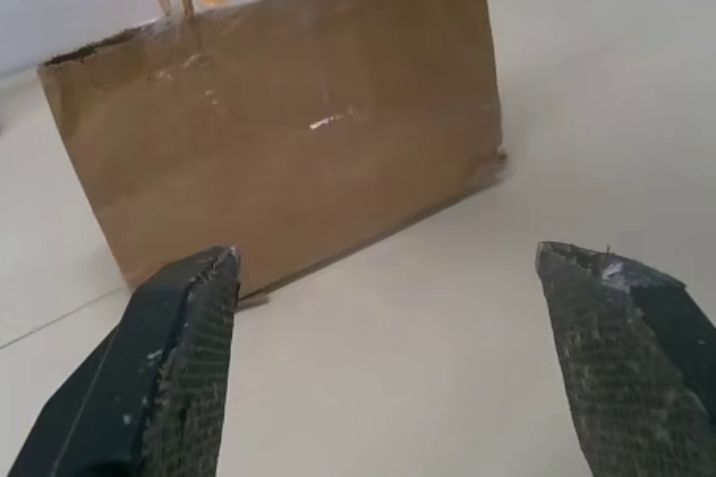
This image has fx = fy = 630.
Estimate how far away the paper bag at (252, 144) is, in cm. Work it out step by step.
True size ≈ 19.9 cm
Edges: (86, 192), (494, 75)
Size in pixels = √((494 − 86)² + (192 − 75)²) = 424 px
Distance = focal length × true size / size in pixels = 630 × 19.9 / 424 = 29.6 cm
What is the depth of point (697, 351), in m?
0.066
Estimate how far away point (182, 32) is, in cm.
26.5
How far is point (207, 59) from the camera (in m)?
0.270
